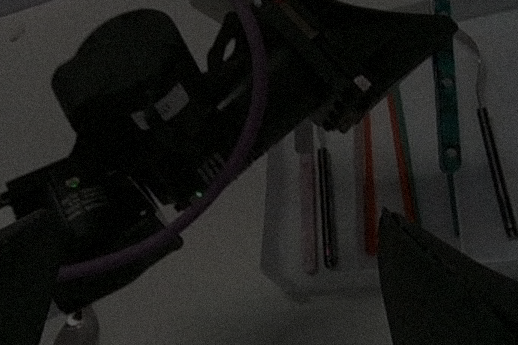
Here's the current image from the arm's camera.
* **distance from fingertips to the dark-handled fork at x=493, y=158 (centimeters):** 39
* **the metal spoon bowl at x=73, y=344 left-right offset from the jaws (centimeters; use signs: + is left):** 15
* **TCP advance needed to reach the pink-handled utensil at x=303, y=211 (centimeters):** 22
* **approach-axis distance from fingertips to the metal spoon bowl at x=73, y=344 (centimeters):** 13
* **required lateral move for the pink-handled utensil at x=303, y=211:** right
